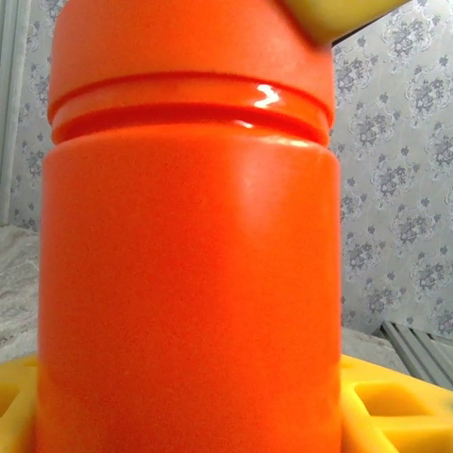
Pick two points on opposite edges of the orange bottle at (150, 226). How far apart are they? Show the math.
True size ≈ 4.8 cm
Opposite edges: (42, 226), (338, 226)
Size in the image = 338 - 42 = 296 px
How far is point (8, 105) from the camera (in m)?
0.624
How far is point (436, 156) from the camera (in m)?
0.552
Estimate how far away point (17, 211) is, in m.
0.690
